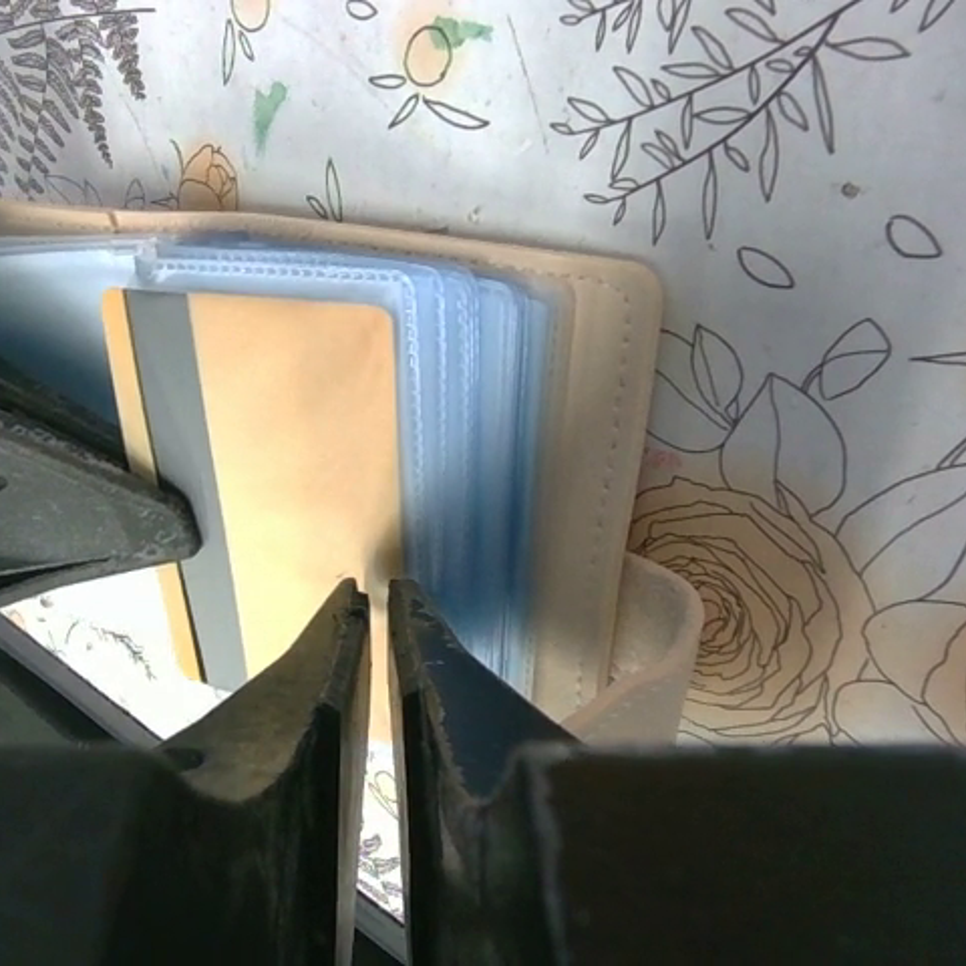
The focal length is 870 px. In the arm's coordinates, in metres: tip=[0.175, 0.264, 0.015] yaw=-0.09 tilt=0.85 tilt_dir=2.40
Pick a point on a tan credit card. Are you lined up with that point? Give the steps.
Tan credit card: at (298, 453)
Spot straight below the gripper: (390, 593)
Error right in the image: about -0.017 m
Error up in the image: about 0.023 m
Image right, in the arm's axes = (cos(yaw), sin(yaw)) = (cos(-0.09), sin(-0.09)) = (0.996, -0.090)
Image up, in the arm's axes = (-sin(yaw), cos(yaw)) = (0.090, 0.996)
Move = error right * image right + error up * image up = -0.017 * (0.996, -0.090) + 0.023 * (0.090, 0.996) = (-0.015, 0.024) m
New position = tip + move = (0.175, 0.264) + (-0.015, 0.024) = (0.160, 0.288) m
Distance to move = sqrt((-0.015)^2 + 0.024^2) = 0.028 m
Lined up (within 0.02 m)? 0.028 >= 0.02, so no
